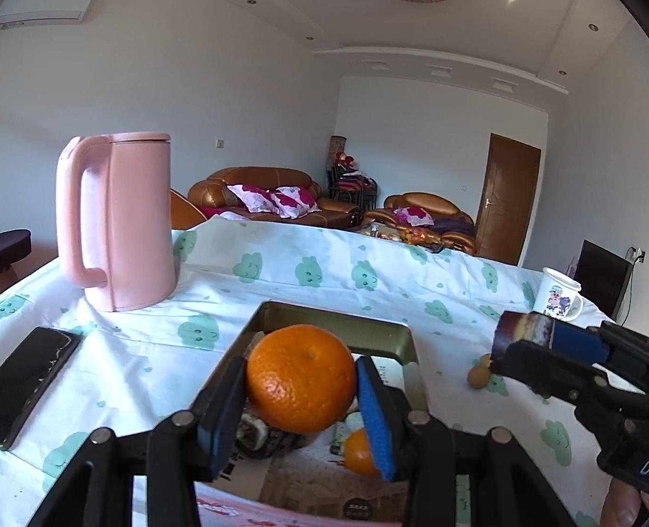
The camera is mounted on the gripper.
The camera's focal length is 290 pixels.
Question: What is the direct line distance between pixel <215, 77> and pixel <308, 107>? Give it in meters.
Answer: 1.78 m

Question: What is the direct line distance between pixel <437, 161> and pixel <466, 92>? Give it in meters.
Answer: 1.36 m

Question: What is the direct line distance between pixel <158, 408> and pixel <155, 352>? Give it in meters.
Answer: 0.07 m

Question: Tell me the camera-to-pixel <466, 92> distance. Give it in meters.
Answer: 3.59 m

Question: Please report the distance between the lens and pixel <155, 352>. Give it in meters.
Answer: 0.23 m

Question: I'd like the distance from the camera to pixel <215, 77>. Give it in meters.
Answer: 2.35 m

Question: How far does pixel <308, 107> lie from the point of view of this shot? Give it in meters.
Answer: 3.86 m

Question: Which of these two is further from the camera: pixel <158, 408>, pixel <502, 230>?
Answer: Pixel <502, 230>

